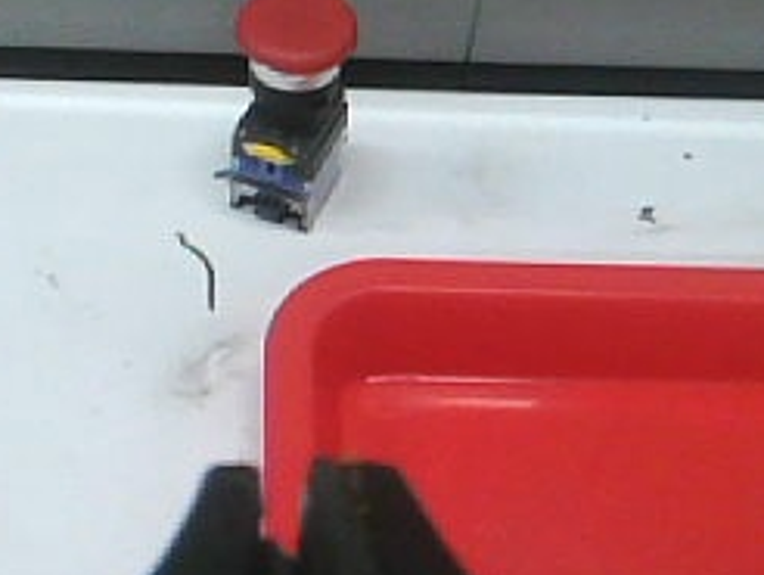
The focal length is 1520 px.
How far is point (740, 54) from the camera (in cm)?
57.0
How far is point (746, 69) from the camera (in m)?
0.576
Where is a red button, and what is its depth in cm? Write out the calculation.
Location: (296, 29)
Endpoints: (237, 29), (355, 29)
Apparent size = 355 - 237 = 118 px
Actual size ~ 3.6 cm
Depth = focal length * actual size / apparent size = 1520 * 3.6 / 118 = 46.4 cm
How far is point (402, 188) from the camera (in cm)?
53.0
